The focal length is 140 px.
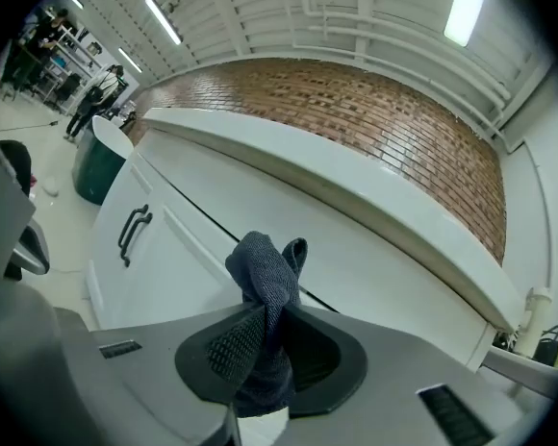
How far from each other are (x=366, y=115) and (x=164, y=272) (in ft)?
4.177

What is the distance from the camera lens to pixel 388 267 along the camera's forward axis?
12.9 centimetres

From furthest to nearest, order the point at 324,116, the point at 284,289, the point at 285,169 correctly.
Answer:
the point at 324,116 → the point at 285,169 → the point at 284,289

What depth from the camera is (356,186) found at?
0.121 m

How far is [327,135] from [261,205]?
851mm

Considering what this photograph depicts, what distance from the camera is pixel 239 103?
3.436 feet

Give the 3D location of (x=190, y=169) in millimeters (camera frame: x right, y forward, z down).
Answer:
(-154, 223, -95)

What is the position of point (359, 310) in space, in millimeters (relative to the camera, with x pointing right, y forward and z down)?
(83, 125, 90)

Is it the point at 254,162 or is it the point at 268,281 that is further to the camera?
the point at 254,162

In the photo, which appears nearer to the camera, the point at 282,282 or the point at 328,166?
the point at 282,282

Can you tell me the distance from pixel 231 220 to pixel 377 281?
0.599 feet

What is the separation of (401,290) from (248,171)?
0.236m

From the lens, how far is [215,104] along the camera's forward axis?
1138mm

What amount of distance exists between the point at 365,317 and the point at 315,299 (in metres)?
0.058

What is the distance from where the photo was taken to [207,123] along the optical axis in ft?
0.618

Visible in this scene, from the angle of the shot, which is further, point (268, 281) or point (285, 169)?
point (285, 169)

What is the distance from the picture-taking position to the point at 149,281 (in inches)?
7.43

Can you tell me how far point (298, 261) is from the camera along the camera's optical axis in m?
0.120

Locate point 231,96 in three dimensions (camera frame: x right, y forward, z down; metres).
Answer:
(-0.455, 1.119, -1.241)

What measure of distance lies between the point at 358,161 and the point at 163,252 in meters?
0.295

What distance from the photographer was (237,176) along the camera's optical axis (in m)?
0.195

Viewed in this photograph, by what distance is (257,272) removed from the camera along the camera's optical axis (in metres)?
0.103

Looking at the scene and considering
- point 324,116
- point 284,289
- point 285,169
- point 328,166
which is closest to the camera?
point 284,289
